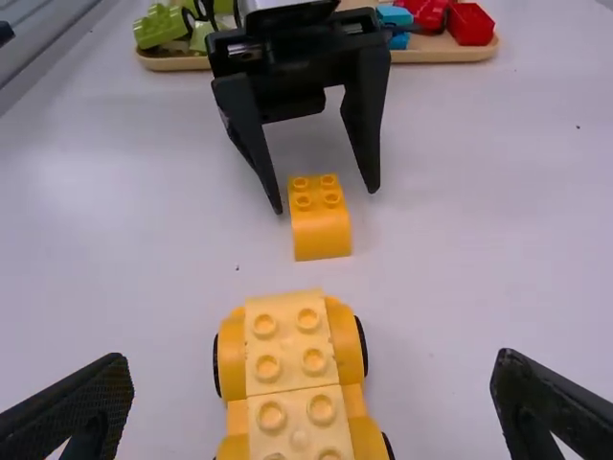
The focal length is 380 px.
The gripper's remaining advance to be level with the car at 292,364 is 1.1 inches.
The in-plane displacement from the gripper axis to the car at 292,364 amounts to 0.2 inches left and 1.0 inches down.
